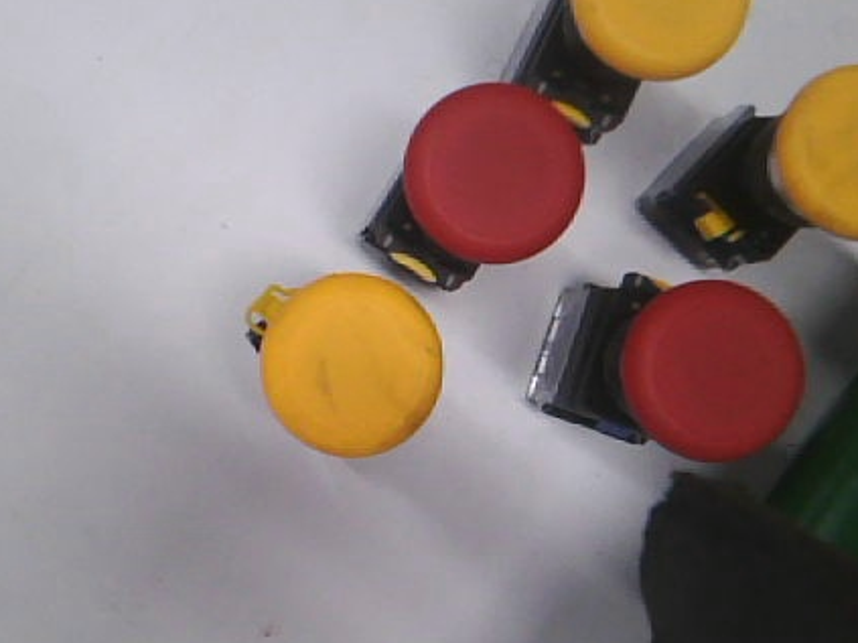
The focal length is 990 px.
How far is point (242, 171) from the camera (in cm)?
27.6
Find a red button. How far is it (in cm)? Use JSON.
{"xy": [493, 157], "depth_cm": 20.6}
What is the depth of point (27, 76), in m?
0.27
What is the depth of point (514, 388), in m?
0.28
